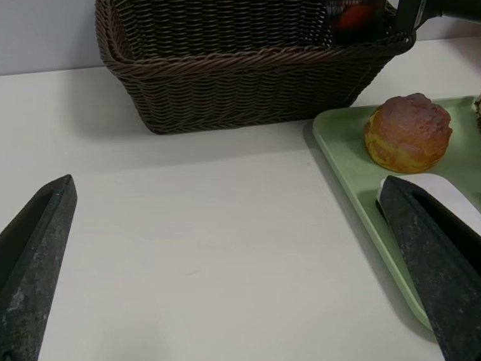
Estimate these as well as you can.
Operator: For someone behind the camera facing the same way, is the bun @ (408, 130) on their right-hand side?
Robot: yes
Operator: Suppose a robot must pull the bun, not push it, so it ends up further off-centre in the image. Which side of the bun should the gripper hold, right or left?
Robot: right
